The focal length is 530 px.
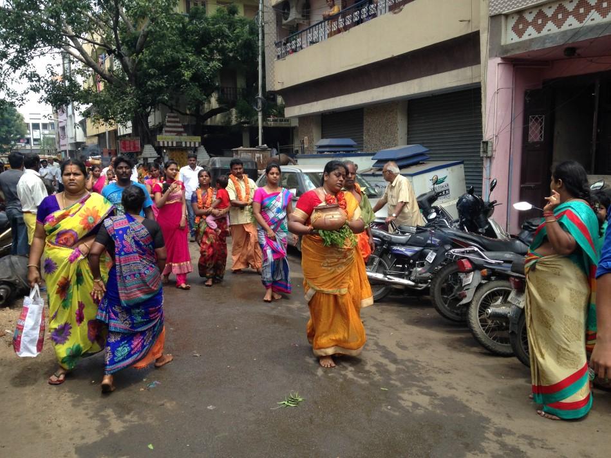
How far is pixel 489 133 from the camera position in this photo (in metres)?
9.53

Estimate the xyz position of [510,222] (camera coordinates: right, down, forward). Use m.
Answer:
(3.90, -0.13, 9.97)

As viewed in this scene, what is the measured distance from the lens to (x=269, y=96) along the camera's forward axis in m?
25.7

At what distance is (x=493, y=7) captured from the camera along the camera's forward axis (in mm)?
9156

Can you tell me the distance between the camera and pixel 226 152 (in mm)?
24547

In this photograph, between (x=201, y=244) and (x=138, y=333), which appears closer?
(x=138, y=333)

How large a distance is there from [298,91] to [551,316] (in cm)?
1663

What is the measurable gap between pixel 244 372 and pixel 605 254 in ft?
9.32

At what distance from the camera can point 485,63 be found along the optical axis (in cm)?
953

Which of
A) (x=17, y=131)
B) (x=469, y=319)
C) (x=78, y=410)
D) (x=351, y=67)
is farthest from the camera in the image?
(x=17, y=131)

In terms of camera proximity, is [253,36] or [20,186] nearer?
[20,186]

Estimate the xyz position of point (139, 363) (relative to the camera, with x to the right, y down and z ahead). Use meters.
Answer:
(-1.26, 1.02, 3.99)

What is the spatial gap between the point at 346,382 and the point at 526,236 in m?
2.52

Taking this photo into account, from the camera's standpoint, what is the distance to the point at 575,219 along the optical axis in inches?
127

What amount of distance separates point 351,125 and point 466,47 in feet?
20.4

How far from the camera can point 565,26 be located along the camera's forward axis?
26.7 ft

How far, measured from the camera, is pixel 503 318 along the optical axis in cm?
445

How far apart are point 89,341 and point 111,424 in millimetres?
867

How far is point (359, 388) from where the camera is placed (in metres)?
3.94

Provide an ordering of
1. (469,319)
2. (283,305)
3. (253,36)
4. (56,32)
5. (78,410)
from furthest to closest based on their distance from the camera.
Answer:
(253,36) > (56,32) > (283,305) > (469,319) > (78,410)

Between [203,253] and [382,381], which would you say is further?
[203,253]

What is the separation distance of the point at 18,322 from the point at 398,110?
39.4 ft

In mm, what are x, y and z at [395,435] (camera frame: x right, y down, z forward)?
(557, 1274, 3242)
